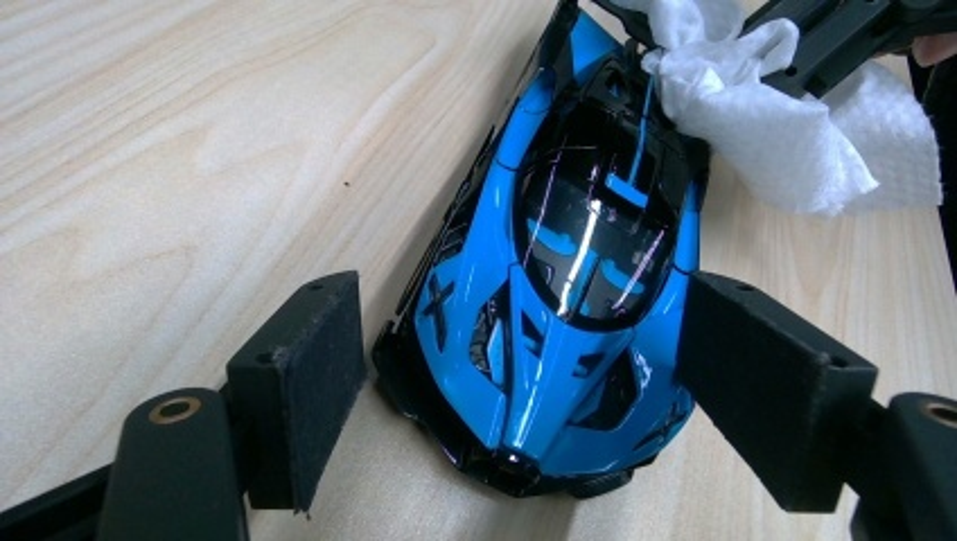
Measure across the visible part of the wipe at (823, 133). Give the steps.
Actual span ≈ 9.3 cm
Edges: (657, 52), (939, 190)
Apparent span = √((939 − 657)² + (190 − 52)²) = 314 px
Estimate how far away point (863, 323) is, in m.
0.17
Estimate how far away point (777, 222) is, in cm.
18.6
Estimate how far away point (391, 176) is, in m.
0.14
